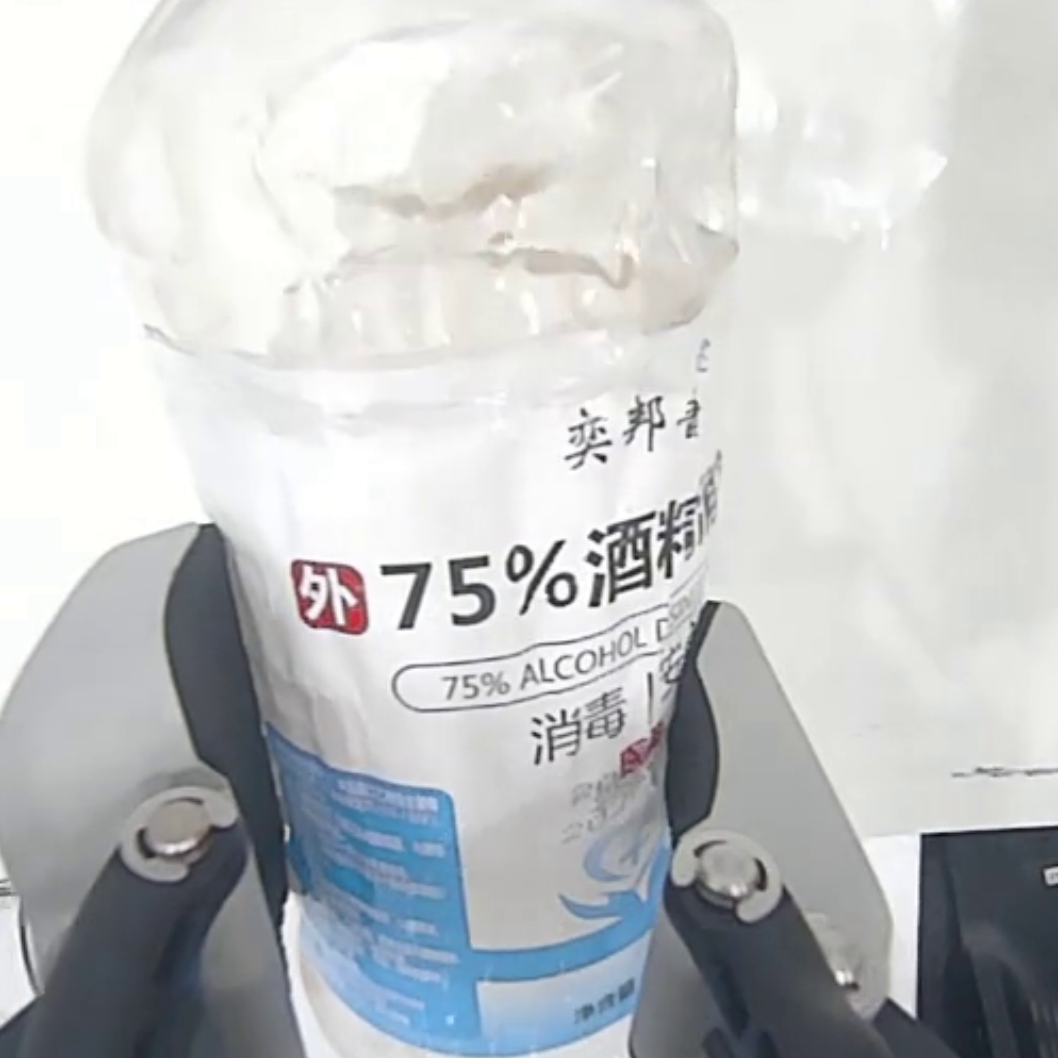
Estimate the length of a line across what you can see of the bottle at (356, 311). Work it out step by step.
Real size: about 5.3 cm
Endpoints: (143, 311), (709, 311)
Size in the image = 709 - 143 = 566 px
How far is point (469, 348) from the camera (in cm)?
8.7
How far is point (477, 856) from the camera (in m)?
0.12
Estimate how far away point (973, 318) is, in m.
0.21
